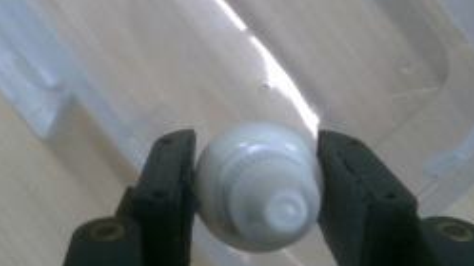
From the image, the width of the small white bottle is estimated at 2.6 centimeters.
